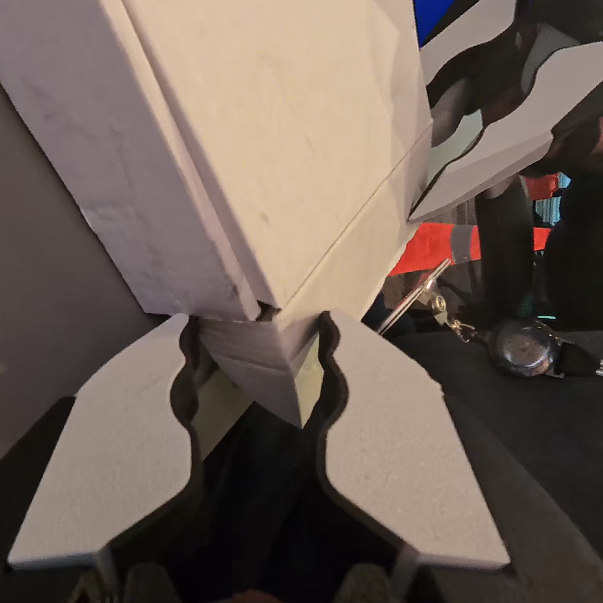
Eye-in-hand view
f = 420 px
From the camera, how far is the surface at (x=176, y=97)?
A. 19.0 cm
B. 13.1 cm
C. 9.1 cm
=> C. 9.1 cm
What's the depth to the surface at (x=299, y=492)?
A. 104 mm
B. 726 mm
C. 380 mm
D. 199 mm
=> D. 199 mm
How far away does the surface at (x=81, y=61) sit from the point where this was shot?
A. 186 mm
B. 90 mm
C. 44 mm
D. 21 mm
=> B. 90 mm
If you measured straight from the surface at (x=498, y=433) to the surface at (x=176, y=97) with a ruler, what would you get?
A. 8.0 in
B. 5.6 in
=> A. 8.0 in
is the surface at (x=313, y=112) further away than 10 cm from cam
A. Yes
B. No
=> A. Yes
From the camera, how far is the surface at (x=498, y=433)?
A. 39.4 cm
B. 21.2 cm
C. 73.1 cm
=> B. 21.2 cm
